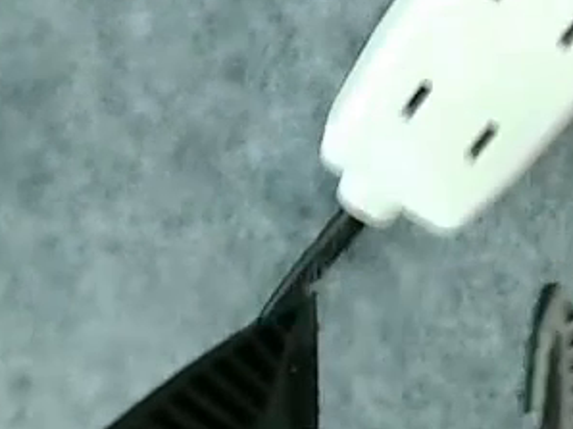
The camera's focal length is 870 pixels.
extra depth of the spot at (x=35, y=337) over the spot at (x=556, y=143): 3.8 centimeters.
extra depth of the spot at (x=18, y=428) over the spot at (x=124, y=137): 3.1 centimeters.
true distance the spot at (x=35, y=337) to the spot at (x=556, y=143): 11.3 centimeters.
